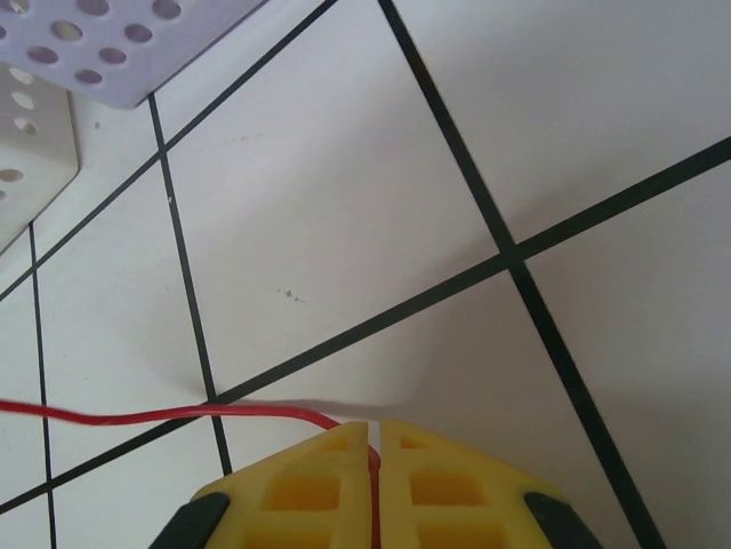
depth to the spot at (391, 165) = 12.0 cm.
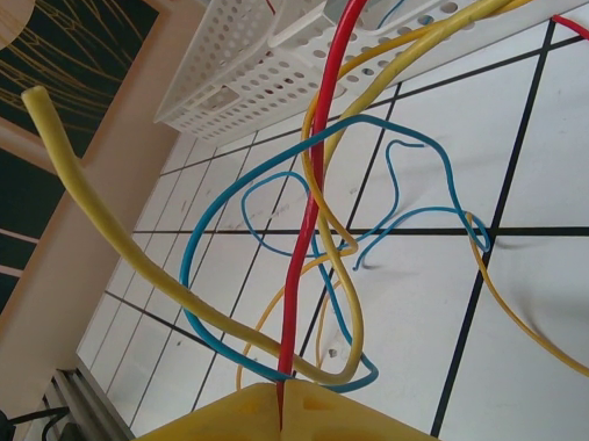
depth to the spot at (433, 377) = 19.7 cm.
